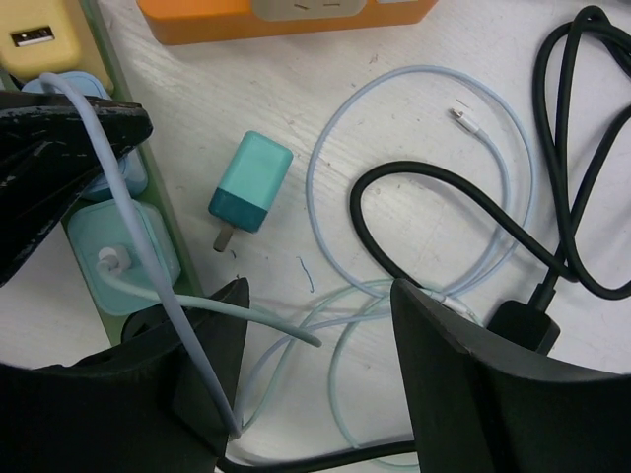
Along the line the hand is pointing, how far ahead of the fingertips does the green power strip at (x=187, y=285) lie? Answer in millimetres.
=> 35 mm
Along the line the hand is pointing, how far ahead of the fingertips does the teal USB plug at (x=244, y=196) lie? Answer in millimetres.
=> 51 mm
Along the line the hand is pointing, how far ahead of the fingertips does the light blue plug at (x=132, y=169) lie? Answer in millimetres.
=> 36 mm
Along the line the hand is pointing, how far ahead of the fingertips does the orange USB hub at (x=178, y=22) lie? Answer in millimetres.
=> 116 mm
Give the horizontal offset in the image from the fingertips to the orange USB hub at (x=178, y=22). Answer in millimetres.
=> left: 68 mm
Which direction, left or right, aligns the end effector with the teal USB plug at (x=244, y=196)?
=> left
